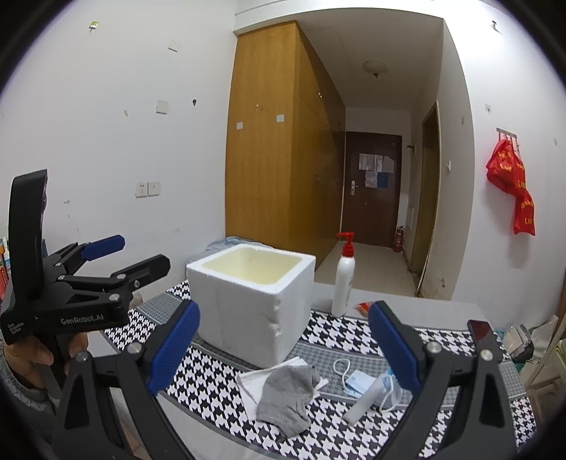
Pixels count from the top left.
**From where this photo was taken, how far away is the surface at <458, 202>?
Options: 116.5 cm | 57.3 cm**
116.5 cm

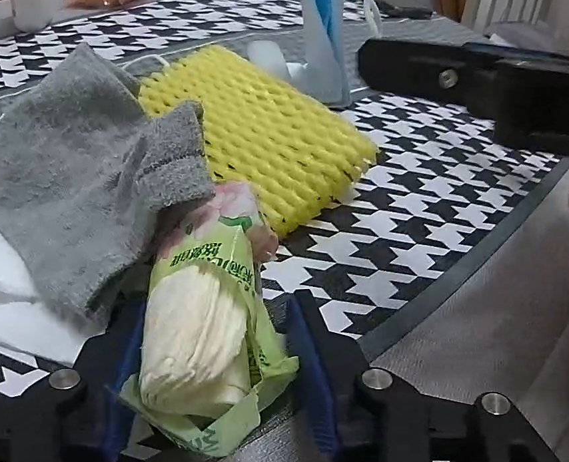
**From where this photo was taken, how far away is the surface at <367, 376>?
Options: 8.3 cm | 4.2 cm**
8.3 cm

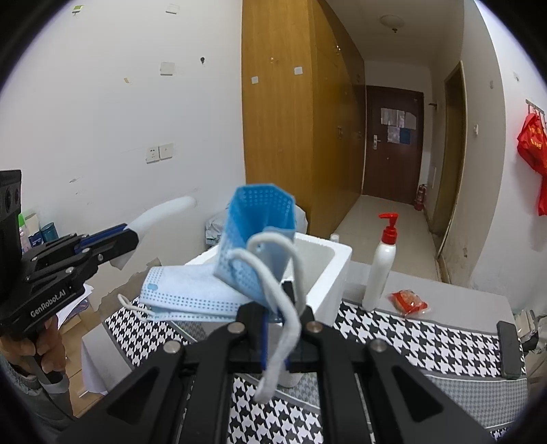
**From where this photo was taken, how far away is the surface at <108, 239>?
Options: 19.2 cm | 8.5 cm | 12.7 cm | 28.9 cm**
12.7 cm

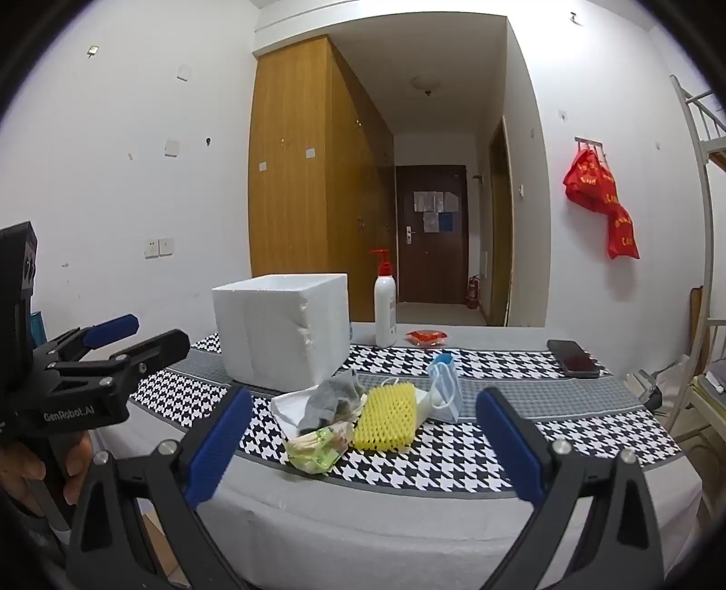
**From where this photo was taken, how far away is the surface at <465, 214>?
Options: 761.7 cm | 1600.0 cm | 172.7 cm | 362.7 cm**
362.7 cm

